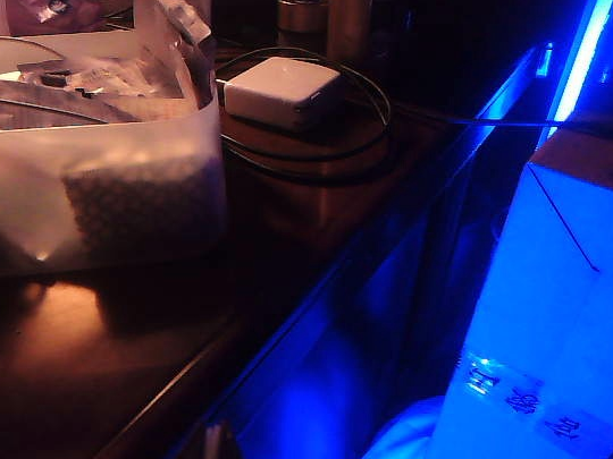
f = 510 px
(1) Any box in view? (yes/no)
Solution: yes
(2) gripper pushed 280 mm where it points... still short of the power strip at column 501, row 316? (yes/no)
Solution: This image doesn't seem to have a power strip in it.
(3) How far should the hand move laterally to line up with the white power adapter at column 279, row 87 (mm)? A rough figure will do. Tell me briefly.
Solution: 17 mm to the right.
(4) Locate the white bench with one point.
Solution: I can't answer that: there isn't a white bench in the photo.
